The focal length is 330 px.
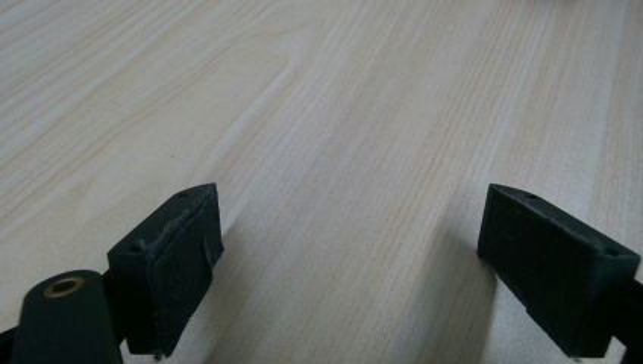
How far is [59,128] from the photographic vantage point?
0.406ft

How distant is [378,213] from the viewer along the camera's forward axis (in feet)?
0.357

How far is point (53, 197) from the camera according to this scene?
11.0 cm

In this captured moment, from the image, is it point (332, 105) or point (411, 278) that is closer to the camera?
point (411, 278)

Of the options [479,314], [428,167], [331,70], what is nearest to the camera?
[479,314]

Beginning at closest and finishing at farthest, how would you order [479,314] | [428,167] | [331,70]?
[479,314] → [428,167] → [331,70]

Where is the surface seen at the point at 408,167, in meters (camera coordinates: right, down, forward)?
(0.031, -0.005, 0.117)

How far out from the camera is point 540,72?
5.55 inches

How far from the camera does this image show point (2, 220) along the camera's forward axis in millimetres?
106

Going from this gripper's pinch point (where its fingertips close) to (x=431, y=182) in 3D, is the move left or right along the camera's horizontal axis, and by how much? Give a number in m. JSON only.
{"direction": "right", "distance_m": 0.029}

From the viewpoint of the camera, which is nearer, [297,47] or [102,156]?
[102,156]

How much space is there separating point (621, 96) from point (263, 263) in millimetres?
157

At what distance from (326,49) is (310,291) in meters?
0.104

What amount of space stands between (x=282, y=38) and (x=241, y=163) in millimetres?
68

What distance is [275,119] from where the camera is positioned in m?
0.127

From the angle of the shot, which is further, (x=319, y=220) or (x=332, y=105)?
(x=332, y=105)

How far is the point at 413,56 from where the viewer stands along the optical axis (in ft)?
0.475

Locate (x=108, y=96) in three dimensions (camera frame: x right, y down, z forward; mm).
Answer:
(-86, -35, 132)

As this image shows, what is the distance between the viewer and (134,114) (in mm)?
127

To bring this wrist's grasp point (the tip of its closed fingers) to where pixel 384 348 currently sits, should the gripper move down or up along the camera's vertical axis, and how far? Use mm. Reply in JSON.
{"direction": "down", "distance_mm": 38}

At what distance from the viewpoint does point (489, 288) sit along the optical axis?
97 mm

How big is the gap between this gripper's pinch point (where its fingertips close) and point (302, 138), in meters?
0.030

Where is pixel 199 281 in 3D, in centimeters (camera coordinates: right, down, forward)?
(-2.9, 2.3, 7.7)

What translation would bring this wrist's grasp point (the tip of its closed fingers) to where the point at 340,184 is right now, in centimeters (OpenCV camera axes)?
(-0.3, -0.7, 0.0)

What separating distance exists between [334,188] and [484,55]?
0.314 ft

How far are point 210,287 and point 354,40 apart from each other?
0.393ft

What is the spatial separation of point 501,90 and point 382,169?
6.5cm
